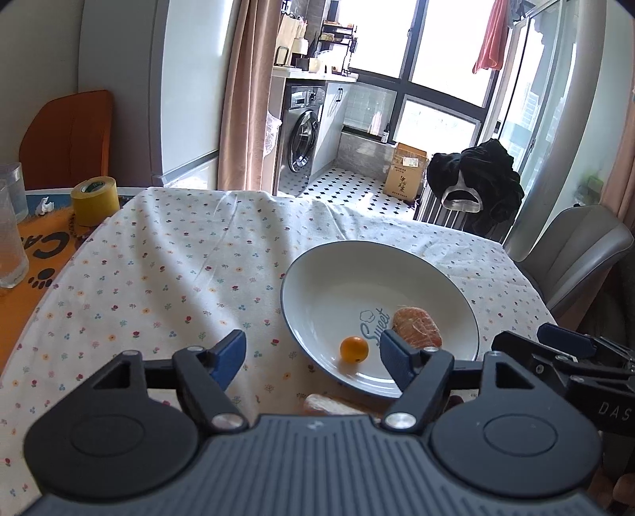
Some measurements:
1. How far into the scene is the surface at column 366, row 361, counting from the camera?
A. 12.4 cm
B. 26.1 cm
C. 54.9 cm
B
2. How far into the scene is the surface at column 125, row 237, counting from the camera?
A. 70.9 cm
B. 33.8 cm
B
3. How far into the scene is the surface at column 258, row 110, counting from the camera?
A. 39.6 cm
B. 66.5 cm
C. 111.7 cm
C
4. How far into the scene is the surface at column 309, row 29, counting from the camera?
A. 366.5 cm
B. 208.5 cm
B
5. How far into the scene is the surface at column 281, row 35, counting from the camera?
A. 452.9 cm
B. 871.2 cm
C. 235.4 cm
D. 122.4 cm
D
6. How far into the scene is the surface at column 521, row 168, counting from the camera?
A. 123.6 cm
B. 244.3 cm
A
